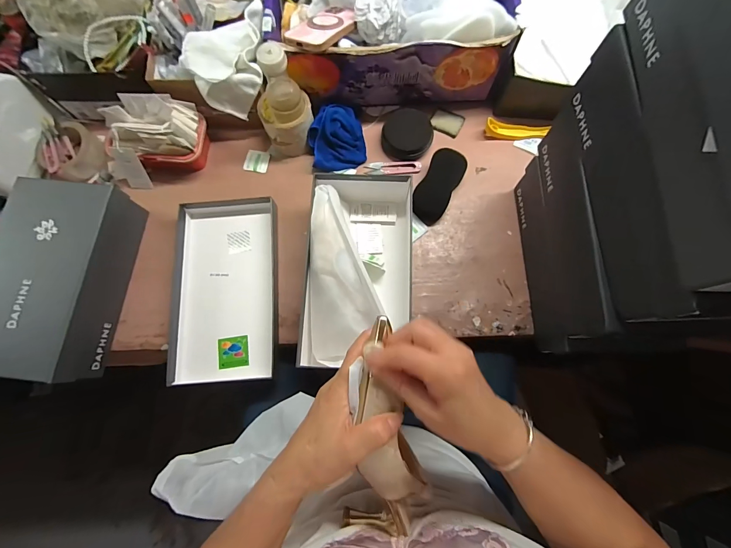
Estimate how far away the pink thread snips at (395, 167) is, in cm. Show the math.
Edges: (361, 168), (421, 167)
Physical size ≈ 11.2 cm
Size in the image = √((421 − 361)² + (168 − 167)²) = 60 px
Focal length ≈ 330 px
Depth = focal length × physical size ÷ size in the image = 330 × 11.2 ÷ 60 = 61.6 cm
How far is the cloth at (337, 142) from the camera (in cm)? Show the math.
Edges: (337, 104), (337, 171)
Physical size ≈ 12.2 cm
Size in the image = 171 − 104 = 67 px
Depth = focal length × physical size ÷ size in the image = 330 × 12.2 ÷ 67 = 60.1 cm
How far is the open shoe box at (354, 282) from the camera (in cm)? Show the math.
Edges: (346, 175), (338, 367)
Physical size ≈ 30.9 cm
Size in the image = √((346 − 338)² + (367 − 175)²) = 192 px
Depth = focal length × physical size ÷ size in the image = 330 × 30.9 ÷ 192 = 53.1 cm
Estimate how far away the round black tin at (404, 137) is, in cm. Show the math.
Edges: (407, 108), (407, 161)
Physical size ≈ 9.9 cm
Size in the image = 161 − 108 = 53 px
Depth = focal length × physical size ÷ size in the image = 330 × 9.9 ÷ 53 = 61.6 cm
